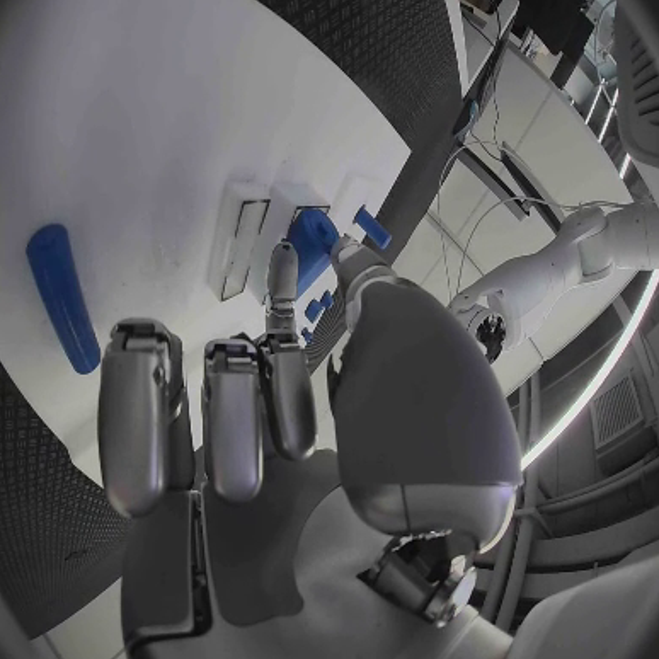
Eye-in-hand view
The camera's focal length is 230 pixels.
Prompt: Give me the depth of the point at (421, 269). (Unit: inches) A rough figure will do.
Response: 57 inches

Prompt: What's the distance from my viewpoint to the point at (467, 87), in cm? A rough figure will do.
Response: 31 centimetres

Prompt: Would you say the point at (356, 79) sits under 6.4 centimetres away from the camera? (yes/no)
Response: No

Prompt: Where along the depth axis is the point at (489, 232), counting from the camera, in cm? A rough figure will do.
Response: 116 centimetres

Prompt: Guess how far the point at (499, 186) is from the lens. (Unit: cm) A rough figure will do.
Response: 64 centimetres

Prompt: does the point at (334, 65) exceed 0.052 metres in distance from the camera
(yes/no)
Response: Yes

